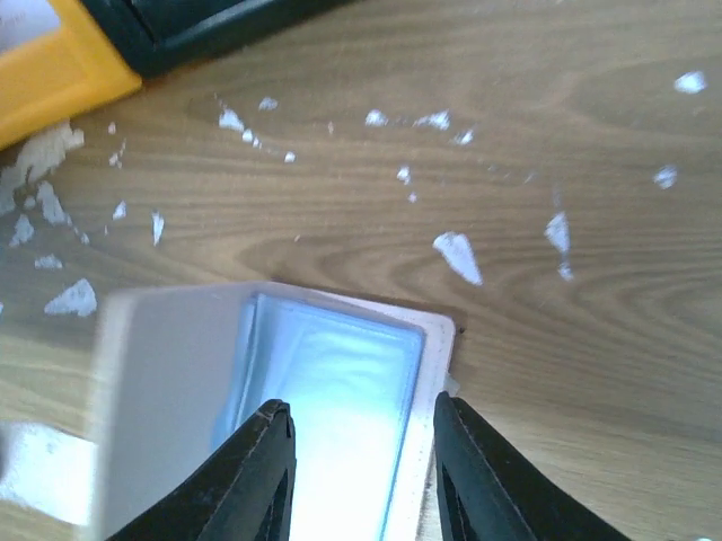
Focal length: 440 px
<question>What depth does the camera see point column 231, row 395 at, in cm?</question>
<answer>I'd say 17.4 centimetres.</answer>
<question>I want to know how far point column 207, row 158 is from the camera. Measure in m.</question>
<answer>Around 0.196 metres.</answer>
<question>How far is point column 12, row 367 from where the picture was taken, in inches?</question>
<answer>Maybe 8.8 inches.</answer>
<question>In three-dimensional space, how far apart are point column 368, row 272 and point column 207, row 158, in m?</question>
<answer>Around 0.091 metres.</answer>
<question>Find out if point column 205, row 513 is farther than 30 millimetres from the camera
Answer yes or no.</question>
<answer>yes</answer>
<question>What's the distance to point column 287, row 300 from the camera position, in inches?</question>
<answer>That's 7.0 inches.</answer>
